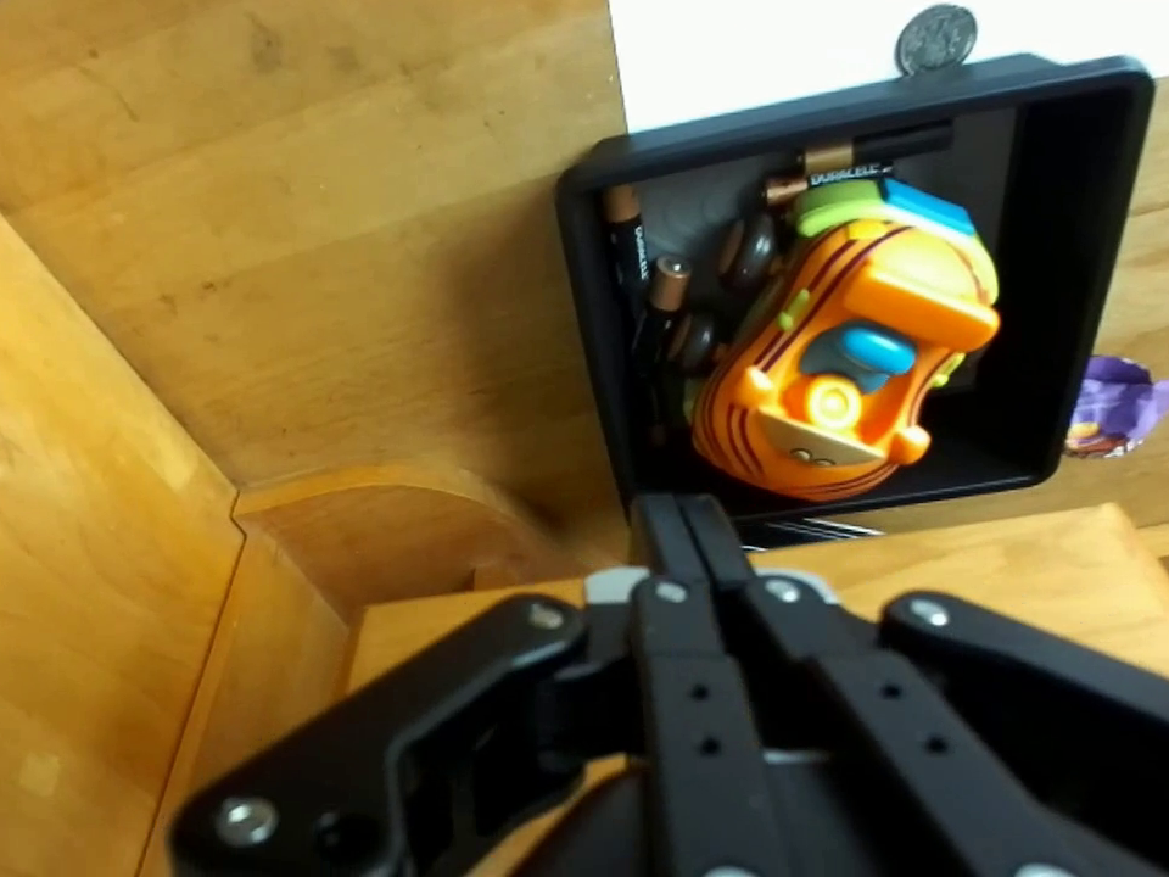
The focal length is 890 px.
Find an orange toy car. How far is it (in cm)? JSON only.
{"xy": [870, 324], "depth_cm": 28.7}
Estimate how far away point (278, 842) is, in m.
0.08
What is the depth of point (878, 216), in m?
0.28
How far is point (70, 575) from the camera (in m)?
0.32
